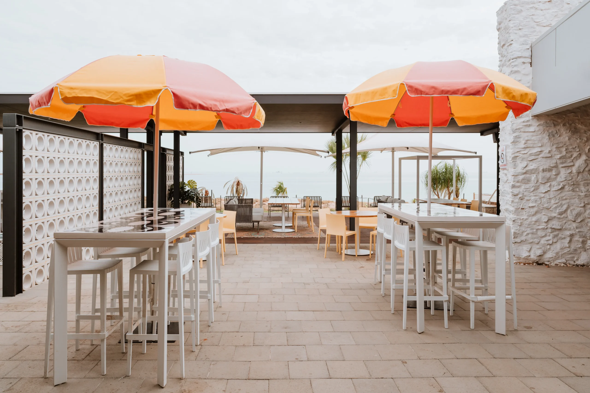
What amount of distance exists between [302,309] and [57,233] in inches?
94.5

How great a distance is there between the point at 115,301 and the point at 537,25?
23.9ft

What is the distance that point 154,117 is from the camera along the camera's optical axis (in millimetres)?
4238

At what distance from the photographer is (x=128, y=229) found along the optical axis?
2.71 metres

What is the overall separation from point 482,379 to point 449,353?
0.42 meters

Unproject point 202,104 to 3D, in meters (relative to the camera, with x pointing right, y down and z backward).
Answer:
(-0.65, -0.64, -2.61)

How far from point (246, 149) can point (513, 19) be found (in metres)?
7.06

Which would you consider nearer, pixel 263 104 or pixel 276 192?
pixel 263 104

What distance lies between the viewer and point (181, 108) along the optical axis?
2506 millimetres

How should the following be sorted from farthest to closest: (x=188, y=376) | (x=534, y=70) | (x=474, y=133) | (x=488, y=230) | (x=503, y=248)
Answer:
(x=474, y=133) > (x=534, y=70) > (x=488, y=230) > (x=503, y=248) > (x=188, y=376)

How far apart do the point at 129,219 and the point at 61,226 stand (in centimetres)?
253

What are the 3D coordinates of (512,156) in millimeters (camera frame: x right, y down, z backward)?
(3611, -658, -6223)

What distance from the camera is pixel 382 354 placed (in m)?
2.88

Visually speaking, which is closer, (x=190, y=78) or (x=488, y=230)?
(x=190, y=78)

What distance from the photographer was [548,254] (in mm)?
6176

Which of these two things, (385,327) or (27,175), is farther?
(27,175)

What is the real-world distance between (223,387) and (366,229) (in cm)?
845

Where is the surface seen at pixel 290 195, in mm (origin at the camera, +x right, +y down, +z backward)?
(-344, -74, -30297)

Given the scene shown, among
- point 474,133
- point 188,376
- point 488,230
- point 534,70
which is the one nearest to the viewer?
point 188,376

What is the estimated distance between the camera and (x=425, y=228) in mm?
3656

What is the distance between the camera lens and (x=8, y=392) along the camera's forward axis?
2.31 meters

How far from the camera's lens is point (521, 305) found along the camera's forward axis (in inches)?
162

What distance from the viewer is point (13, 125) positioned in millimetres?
4262
